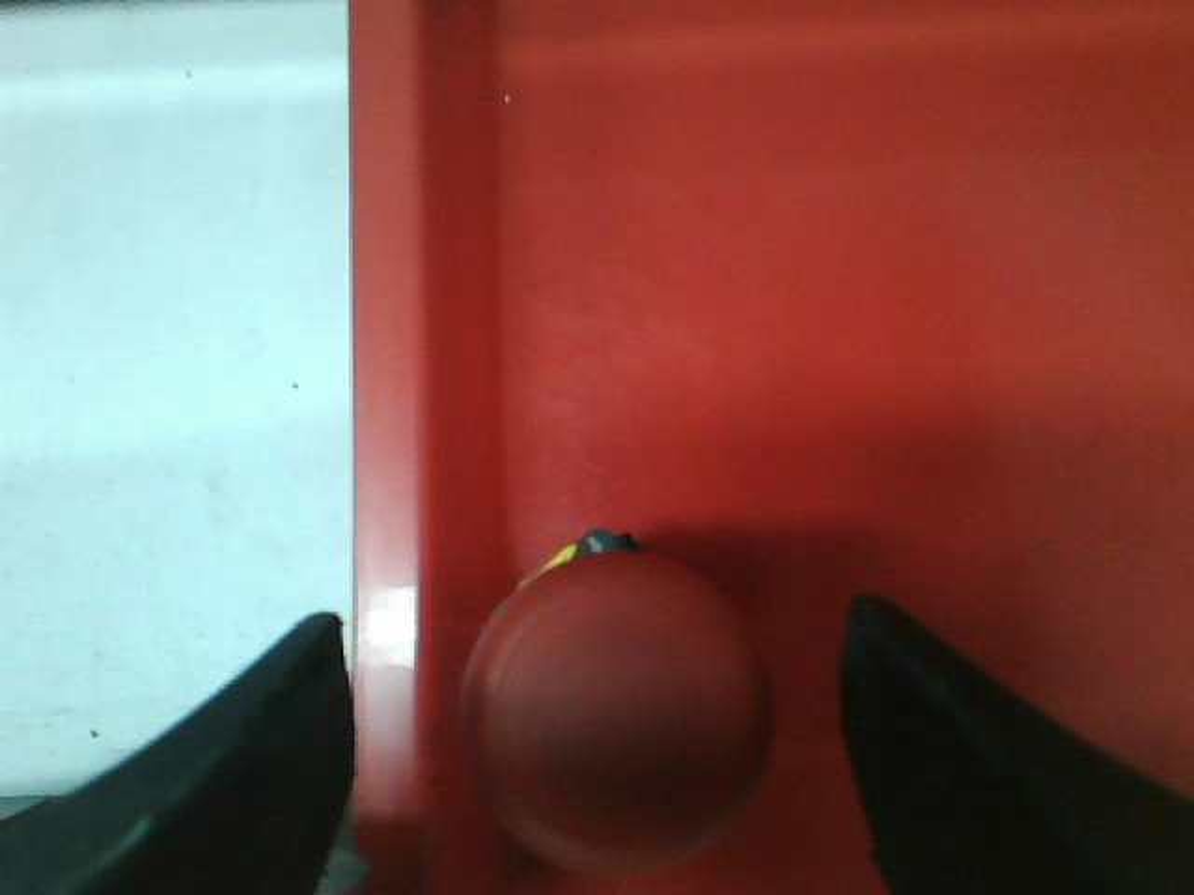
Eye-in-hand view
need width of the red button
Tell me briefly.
Best guess: 1.5 inches.
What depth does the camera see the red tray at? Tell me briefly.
Close to 7.4 inches.
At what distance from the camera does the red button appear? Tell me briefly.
About 4.2 inches from the camera.
